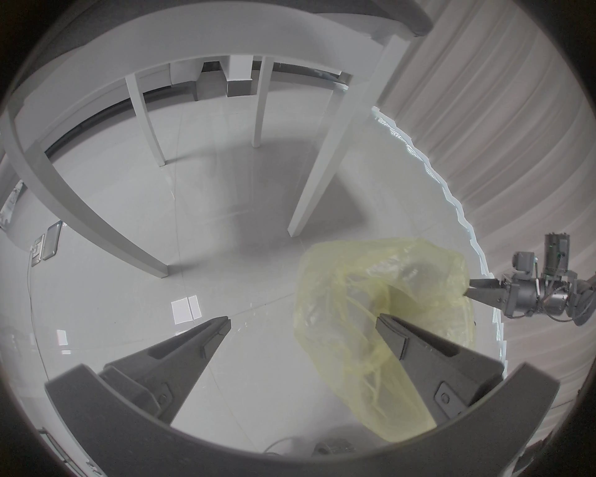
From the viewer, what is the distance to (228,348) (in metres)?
0.274

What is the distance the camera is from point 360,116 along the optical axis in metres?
0.146

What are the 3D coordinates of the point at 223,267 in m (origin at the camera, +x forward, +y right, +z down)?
(0.341, -0.170, 0.062)

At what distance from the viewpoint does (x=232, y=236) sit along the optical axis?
0.376 metres

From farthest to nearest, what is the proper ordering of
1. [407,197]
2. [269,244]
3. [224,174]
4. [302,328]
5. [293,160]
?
[407,197] → [293,160] → [224,174] → [269,244] → [302,328]

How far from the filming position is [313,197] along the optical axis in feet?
0.899

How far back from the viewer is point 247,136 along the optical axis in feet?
1.785

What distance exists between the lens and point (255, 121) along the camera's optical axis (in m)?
0.429

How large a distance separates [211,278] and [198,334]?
0.300 meters

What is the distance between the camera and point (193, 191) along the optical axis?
39.6 centimetres

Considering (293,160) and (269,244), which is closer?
(269,244)

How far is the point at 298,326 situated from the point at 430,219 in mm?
774

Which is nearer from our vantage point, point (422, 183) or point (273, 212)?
point (273, 212)

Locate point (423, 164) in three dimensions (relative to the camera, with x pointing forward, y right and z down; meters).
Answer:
(0.934, 0.925, -0.555)

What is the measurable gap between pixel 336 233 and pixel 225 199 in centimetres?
32.4

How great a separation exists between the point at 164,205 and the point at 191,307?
11.14 inches

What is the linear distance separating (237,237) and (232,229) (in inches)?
0.99

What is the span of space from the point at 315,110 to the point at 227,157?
682 millimetres

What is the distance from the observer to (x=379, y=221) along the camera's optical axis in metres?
0.528

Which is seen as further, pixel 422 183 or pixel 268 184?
pixel 422 183

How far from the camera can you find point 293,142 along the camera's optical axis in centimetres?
58.9

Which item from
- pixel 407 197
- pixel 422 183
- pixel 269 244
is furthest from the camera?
pixel 422 183

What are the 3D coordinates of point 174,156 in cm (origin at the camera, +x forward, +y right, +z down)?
(42.7, -42.2, -28.5)
